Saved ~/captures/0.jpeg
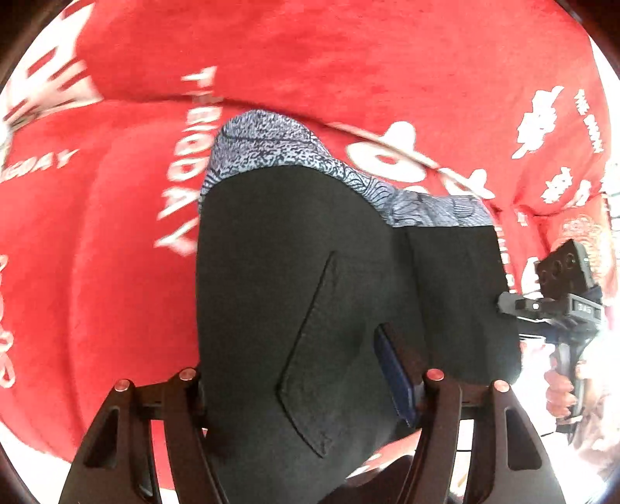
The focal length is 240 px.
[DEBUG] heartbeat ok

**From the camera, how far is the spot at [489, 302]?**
approximately 18.6 cm

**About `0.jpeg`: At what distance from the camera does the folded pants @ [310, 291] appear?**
approximately 10.1 cm

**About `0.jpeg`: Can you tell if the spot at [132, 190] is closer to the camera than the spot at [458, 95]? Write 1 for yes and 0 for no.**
1

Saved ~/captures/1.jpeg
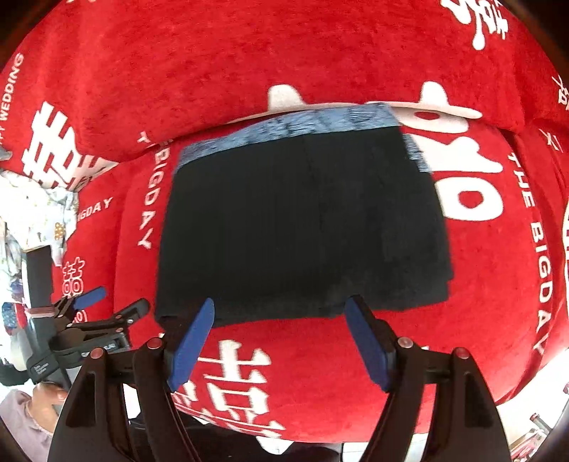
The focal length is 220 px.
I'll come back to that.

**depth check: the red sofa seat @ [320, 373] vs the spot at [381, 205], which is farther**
the red sofa seat @ [320, 373]

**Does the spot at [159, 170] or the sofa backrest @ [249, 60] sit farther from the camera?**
the spot at [159, 170]

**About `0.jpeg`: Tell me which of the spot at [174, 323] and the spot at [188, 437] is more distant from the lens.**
the spot at [174, 323]

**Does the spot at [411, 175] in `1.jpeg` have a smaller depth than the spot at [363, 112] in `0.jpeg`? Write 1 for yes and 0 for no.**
1

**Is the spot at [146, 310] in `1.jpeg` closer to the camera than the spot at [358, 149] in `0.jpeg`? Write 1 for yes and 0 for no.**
1

